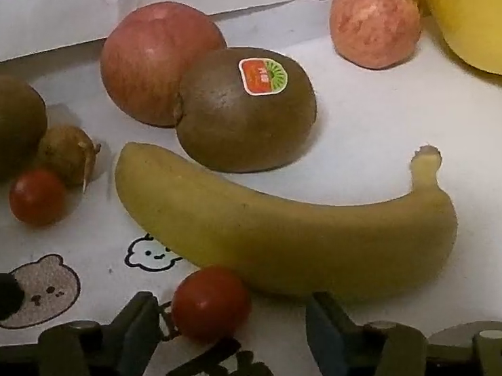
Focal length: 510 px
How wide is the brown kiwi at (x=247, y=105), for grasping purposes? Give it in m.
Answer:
Probably around 0.063 m.
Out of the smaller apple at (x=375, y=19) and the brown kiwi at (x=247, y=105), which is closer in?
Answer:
the brown kiwi
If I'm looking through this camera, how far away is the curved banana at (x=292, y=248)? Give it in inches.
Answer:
It's roughly 6.7 in from the lens.
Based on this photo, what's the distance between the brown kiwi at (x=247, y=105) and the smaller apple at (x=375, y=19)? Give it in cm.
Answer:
13.3 cm or so.
